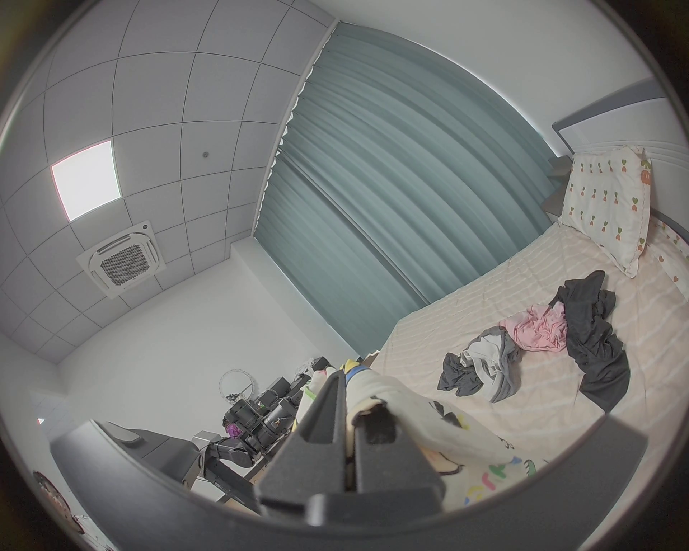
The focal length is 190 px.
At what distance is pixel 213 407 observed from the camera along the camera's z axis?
1839 mm

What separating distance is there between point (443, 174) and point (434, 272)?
859 millimetres

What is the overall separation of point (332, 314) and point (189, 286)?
240.1 centimetres

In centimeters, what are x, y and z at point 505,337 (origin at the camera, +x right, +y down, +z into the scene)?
(58.9, 22.5, 52.3)

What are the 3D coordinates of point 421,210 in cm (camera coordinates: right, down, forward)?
(66.2, -55.4, 146.6)

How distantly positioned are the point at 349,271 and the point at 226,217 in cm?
194.1

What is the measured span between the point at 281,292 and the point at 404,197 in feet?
7.46

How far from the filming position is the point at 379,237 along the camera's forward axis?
1805mm

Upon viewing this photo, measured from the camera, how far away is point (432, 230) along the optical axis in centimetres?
148.4

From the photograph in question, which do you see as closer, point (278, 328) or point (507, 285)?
point (507, 285)

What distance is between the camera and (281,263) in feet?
9.86

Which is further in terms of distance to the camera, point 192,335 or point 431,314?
point 192,335

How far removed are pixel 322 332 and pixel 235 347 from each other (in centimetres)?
135.2

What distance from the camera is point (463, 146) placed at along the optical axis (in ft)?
3.45

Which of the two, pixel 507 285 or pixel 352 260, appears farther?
pixel 352 260

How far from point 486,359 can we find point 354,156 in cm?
180.8

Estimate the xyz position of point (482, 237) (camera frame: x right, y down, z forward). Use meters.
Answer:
(1.111, -0.304, 1.267)

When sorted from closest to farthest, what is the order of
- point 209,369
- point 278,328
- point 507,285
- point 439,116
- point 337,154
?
point 507,285
point 439,116
point 337,154
point 209,369
point 278,328

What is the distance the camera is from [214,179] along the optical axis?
5.662 feet

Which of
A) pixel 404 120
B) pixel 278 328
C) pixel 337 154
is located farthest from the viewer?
pixel 278 328

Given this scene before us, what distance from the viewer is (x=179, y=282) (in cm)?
243.2

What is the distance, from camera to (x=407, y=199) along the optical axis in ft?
4.89

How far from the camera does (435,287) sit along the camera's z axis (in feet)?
5.54
